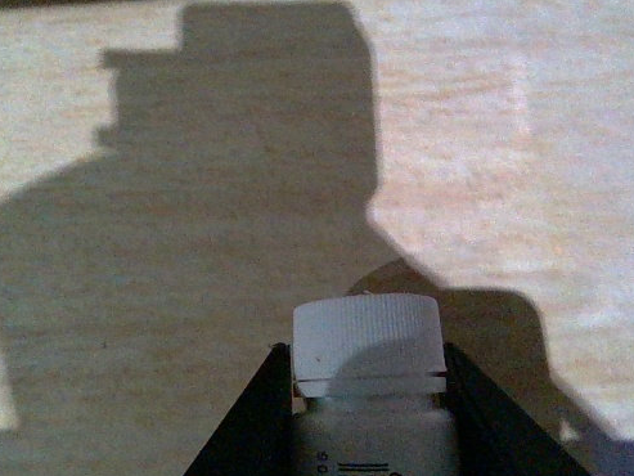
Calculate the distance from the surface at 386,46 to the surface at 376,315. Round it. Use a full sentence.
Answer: Going straight from the surface at 386,46 to the surface at 376,315 covers 0.07m.
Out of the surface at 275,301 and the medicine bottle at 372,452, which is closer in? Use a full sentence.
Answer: The nearer to the camera, of the surface at 275,301 and the medicine bottle at 372,452, is the medicine bottle at 372,452.
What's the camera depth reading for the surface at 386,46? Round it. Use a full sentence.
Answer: By my estimate, the surface at 386,46 is 0.12m from the camera.
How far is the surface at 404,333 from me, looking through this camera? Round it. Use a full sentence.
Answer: The distance between the lens and the surface at 404,333 is 0.08m.
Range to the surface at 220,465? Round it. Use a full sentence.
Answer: The surface at 220,465 lies at roughly 0.07m from the camera.
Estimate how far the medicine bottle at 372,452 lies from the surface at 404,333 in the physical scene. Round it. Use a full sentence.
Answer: Measured point to point, the surface at 404,333 and the medicine bottle at 372,452 are 0.02m apart.
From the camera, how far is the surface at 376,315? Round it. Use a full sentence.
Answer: Relative to the camera, the surface at 376,315 sits at a depth of 0.08m.
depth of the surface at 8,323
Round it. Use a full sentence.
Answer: The surface at 8,323 sits 0.12m from the camera.
